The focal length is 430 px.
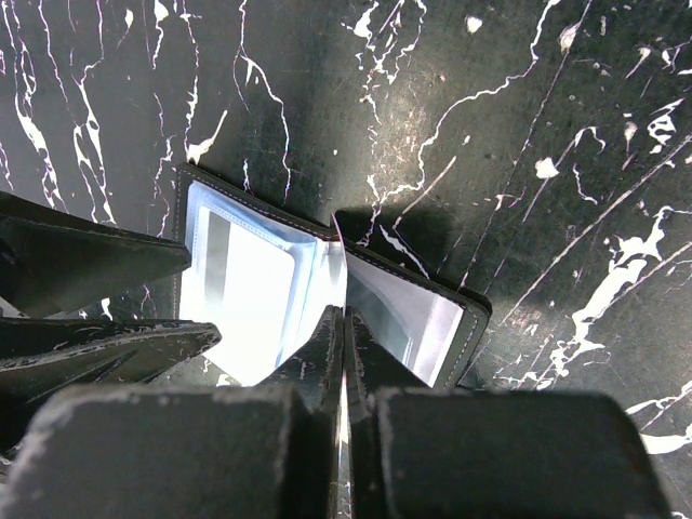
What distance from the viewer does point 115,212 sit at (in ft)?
0.807

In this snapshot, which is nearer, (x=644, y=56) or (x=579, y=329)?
(x=644, y=56)

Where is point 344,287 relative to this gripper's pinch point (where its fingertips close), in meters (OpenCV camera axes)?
(-0.001, -0.010, 0.031)

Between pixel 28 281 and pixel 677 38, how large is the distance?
0.239 m

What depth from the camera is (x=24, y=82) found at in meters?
0.243

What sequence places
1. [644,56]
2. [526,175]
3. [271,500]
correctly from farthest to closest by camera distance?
[526,175] → [644,56] → [271,500]

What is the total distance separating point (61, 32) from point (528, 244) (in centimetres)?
24.6

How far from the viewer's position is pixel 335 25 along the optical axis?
0.476 ft

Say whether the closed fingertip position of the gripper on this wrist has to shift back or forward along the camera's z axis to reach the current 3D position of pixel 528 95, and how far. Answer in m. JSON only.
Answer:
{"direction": "back", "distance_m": 0.024}

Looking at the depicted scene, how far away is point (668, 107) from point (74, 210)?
11.95 inches

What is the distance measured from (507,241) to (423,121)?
0.050 m

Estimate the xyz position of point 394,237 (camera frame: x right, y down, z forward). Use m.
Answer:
(0.017, -0.010, 0.164)

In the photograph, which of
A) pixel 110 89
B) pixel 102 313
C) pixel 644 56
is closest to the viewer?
pixel 644 56

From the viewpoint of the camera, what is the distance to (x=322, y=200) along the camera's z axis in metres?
0.174

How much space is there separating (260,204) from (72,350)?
90mm

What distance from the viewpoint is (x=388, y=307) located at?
0.576 feet

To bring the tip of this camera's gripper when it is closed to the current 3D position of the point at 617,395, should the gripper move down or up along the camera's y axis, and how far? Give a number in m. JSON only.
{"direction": "down", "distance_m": 0.026}

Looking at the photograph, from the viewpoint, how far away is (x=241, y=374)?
225 mm

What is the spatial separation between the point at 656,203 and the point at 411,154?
0.075 m

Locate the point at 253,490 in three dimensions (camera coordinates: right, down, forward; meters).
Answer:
(-0.007, 0.016, 0.030)

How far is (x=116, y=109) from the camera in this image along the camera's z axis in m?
0.214

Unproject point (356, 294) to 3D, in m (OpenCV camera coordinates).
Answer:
(0.003, 0.013, 0.180)

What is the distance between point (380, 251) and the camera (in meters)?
0.169

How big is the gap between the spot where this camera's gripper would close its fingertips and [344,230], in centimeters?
4.1

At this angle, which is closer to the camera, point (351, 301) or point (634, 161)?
point (634, 161)

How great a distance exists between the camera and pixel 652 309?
0.426ft

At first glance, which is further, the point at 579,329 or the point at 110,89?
the point at 110,89
